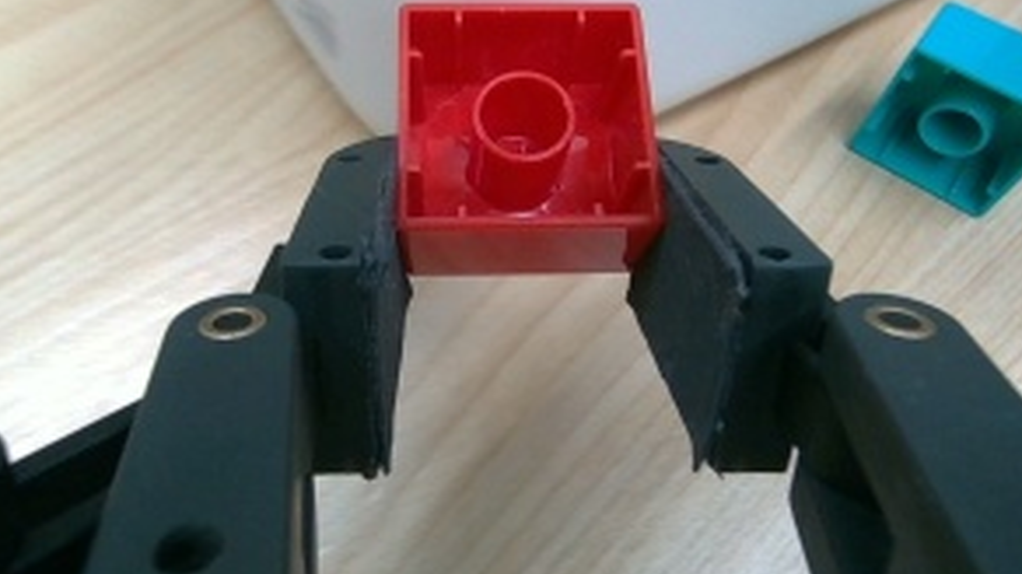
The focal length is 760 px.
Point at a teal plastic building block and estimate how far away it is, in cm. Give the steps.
Pixel: (988, 96)
Endpoints: (933, 190), (1019, 33)
Size in the image = √((1019 − 933)² + (190 − 33)²) = 179 px
Real size ≈ 3.6 cm
Depth = focal length × real size ÷ size in the image = 760 × 3.6 ÷ 179 = 15.3 cm
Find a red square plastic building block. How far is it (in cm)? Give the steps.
Pixel: (530, 183)
Endpoints: (530, 8), (530, 271)
Size in the image = 271 − 8 = 263 px
Real size ≈ 3.6 cm
Depth = focal length × real size ÷ size in the image = 760 × 3.6 ÷ 263 = 10.4 cm
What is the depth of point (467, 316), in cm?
15.0
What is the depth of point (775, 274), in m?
0.077
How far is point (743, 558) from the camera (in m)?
0.127
